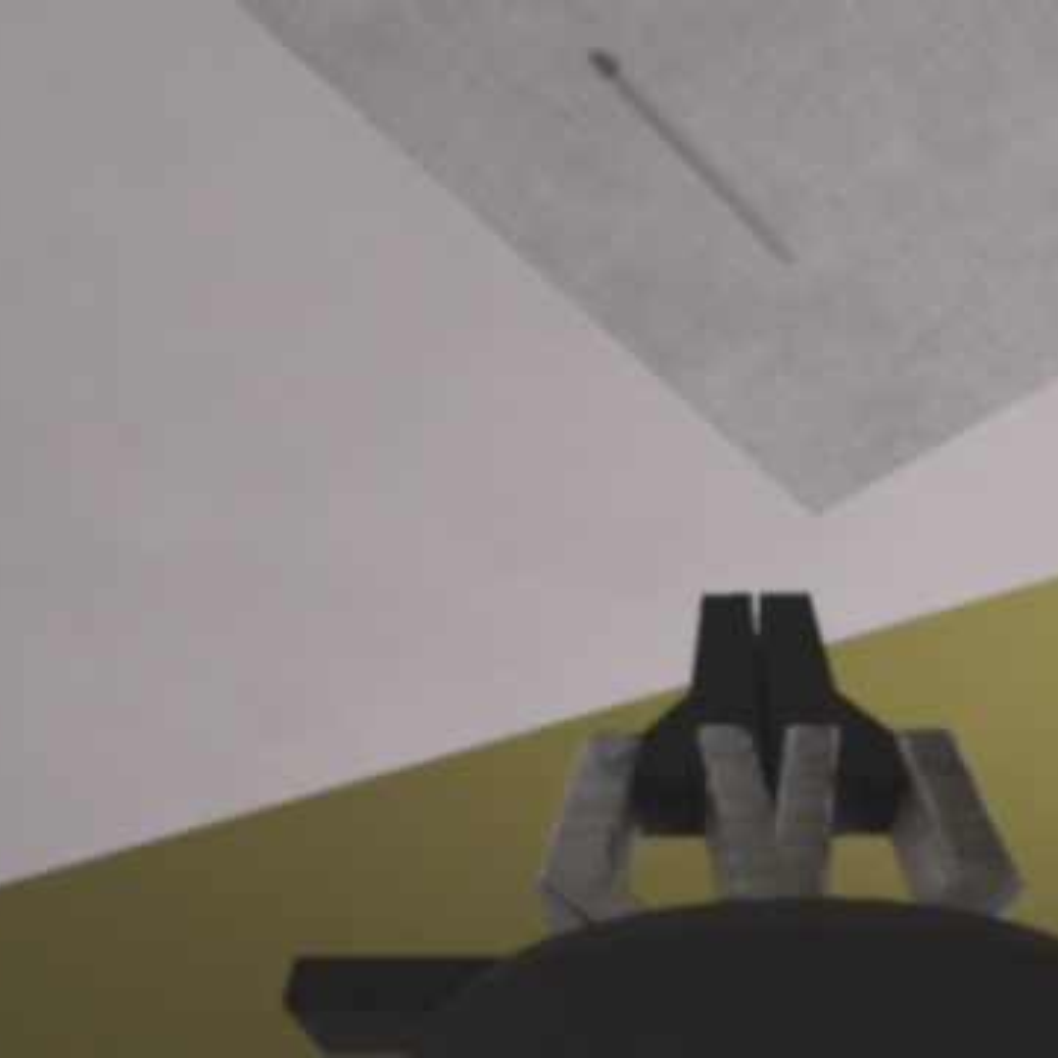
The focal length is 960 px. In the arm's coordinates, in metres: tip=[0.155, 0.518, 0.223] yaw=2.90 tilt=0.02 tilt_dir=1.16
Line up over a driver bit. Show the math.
Driver bit: at (700, 163)
Spot straight below the gripper: (725, 202)
Offset right in the picture: about -0.007 m
Offset up in the picture: about 0.011 m
Picture right, in the arm's axes = (cos(yaw), sin(yaw)) = (cos(2.90), sin(2.90)) = (-0.971, 0.239)
Picture up, in the arm's axes = (-sin(yaw), cos(yaw)) = (-0.239, -0.971)
Move = offset right * picture right + offset up * picture up = -0.007 * (-0.971, 0.239) + 0.011 * (-0.239, -0.971) = (0.004, -0.012) m
Target = tip + move = (0.155, 0.518) + (0.004, -0.012) = (0.159, 0.506) m
Length of the move = sqrt(0.004^2 + (-0.012)^2) = 0.013 m
Already lined up (within 0.02 m)? 0.013 < 0.02, so yes
